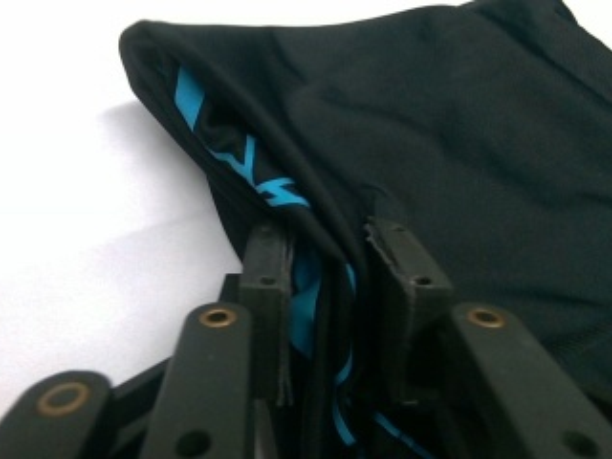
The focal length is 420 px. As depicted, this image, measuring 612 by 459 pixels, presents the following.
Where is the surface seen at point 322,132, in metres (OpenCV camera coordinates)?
(0.005, -0.030, 0.129)

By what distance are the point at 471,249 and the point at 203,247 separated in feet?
0.27

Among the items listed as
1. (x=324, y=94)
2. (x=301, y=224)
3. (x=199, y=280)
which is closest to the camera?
(x=301, y=224)

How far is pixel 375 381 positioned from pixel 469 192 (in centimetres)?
8.7

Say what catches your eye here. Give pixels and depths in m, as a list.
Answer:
- cloth [471,144]: 0.160 m

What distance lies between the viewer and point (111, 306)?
0.339ft

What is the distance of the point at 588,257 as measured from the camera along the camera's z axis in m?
0.16

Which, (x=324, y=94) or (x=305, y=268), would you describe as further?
(x=324, y=94)

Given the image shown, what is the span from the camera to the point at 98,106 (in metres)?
0.12

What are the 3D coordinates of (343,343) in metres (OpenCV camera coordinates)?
(0.007, 0.023, 0.085)

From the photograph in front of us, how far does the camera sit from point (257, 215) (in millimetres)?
105

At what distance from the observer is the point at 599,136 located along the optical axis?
185 millimetres

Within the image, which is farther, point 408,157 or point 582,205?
point 582,205

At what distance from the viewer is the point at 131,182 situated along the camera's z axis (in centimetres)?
11.7

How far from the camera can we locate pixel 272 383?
0.249 ft

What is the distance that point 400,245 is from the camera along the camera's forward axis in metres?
0.09

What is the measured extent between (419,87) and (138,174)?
0.11 meters

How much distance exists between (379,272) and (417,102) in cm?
9.5
